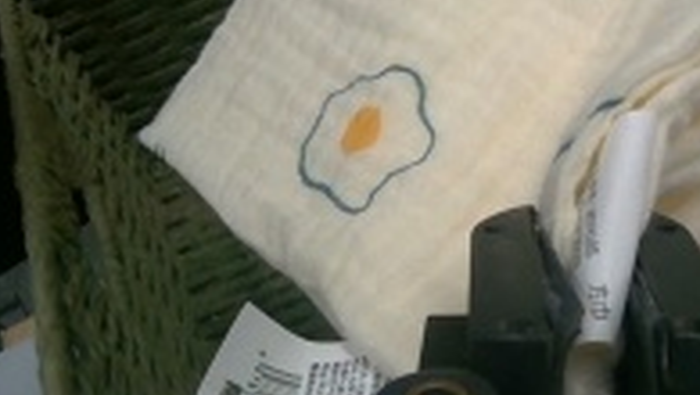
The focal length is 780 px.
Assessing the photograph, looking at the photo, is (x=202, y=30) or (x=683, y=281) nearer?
(x=683, y=281)

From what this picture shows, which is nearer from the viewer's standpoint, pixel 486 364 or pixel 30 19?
pixel 486 364

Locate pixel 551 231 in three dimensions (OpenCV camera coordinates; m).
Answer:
(0.026, 0.004, 0.099)

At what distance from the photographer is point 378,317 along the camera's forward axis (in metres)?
0.13

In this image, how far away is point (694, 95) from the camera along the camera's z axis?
9.1 centimetres

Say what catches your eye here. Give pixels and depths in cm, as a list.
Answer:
- white care label [612,228]: 8.7 cm

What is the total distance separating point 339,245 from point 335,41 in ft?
0.16

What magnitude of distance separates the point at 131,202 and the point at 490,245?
10.19 inches

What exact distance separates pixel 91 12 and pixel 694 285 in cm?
32.9

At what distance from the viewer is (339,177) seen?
0.489ft

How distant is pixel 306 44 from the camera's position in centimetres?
17.1

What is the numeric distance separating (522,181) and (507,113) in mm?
14

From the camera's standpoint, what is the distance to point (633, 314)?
0.264 ft

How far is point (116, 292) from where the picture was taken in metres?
0.26

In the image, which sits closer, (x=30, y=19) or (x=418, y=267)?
(x=418, y=267)

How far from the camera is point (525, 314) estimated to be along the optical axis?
7.9cm

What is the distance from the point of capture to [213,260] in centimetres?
35.6

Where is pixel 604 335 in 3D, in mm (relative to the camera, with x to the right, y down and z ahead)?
(28, 15, 83)
